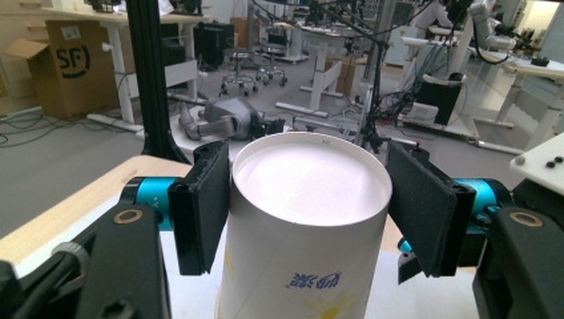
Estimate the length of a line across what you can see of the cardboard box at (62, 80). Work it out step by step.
Real size ≈ 61.6 cm
Edge pixels: (51, 22), (70, 118)
Size in pixels = √((70 - 51)² + (118 - 22)²) = 98 px
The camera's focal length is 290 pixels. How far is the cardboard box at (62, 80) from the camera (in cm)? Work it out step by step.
Distance from the camera = focal length · real size / size in pixels = 290 · 61.6 / 98 = 182.3 cm
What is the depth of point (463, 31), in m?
2.431
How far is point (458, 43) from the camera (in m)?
2.472
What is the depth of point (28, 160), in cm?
155.8
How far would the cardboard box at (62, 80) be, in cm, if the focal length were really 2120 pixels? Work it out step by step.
Distance from the camera = focal length · real size / size in pixels = 2120 · 61.6 / 98 = 1332.6 cm
